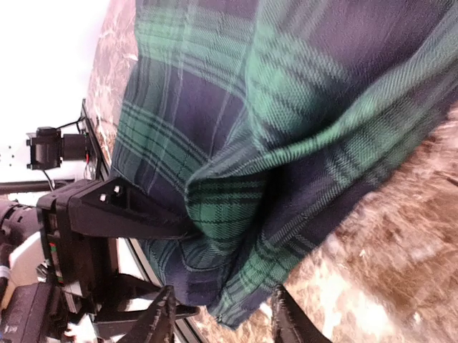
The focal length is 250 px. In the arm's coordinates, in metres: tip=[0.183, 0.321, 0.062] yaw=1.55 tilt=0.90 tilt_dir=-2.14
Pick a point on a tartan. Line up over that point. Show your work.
Tartan: pixel (270, 111)
Going straight down, the gripper lands at: (277, 269)
Gap right in the image: about 0.019 m (measured in the arm's xy plane; from this camera angle, the point appears left of the landing spot)
Gap up in the image: about 0.072 m
Image right, in the arm's axes = (cos(yaw), sin(yaw)) = (cos(1.55), sin(1.55)) = (0.021, 1.000)
Image up, in the arm's axes = (-sin(yaw), cos(yaw)) = (-1.000, 0.021)
Move = gap right * image right + gap up * image up = 0.019 * (0.021, 1.000) + 0.072 * (-1.000, 0.021) = (-0.072, 0.021) m
Goal = tip + move = (0.183, 0.321) + (-0.072, 0.021) = (0.111, 0.342) m
Length of the move = sqrt((-0.072)^2 + 0.021^2) = 0.075 m
Lined up to begin with (within 0.02 m)? 0.075 >= 0.02, so no
